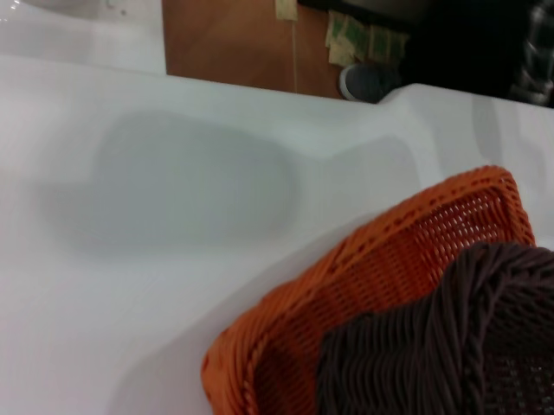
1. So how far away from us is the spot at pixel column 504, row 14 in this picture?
Approximately 1233 mm
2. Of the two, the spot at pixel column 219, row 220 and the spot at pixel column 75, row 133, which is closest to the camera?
The spot at pixel column 75, row 133
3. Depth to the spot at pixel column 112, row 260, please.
Approximately 298 mm
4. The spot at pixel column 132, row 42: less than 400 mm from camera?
No
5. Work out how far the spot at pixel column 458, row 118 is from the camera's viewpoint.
Approximately 517 mm
